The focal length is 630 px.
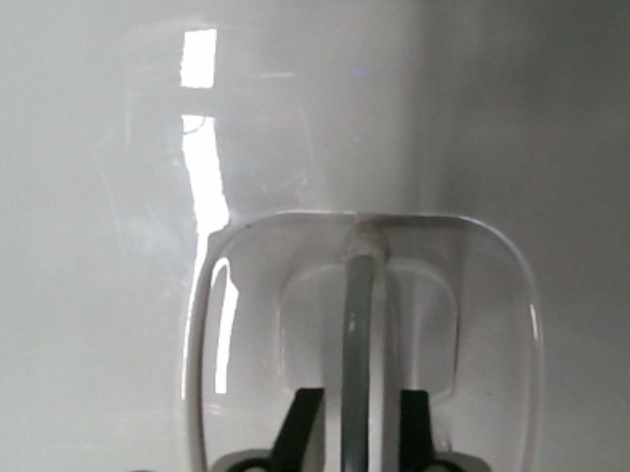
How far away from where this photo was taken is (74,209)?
0.666ft

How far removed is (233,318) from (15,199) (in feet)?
0.245

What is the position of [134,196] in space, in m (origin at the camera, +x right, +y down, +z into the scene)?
(-0.057, -0.013, 0.208)

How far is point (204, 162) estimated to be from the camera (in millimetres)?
206

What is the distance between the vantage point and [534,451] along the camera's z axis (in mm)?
219

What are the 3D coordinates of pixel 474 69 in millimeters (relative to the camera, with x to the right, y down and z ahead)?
(49, -51, 183)

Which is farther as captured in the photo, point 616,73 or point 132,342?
point 132,342

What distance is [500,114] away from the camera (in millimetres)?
186

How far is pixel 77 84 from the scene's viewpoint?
0.196 meters

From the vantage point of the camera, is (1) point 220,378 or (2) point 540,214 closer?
(2) point 540,214

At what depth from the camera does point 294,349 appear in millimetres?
202

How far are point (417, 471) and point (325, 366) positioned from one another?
84mm

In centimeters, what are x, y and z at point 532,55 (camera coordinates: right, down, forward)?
(6.5, -5.4, 17.7)

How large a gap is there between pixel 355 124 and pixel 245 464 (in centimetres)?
10.7

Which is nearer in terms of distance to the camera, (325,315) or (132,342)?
(325,315)

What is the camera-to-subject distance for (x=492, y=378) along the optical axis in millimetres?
217

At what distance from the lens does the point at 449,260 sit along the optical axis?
20.6 cm

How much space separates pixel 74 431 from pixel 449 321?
0.128m

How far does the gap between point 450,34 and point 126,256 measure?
12.6 cm

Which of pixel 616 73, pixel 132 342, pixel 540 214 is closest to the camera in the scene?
pixel 616 73

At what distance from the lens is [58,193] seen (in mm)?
202

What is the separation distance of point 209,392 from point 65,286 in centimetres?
5.9

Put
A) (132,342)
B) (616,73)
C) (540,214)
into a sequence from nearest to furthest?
(616,73) → (540,214) → (132,342)
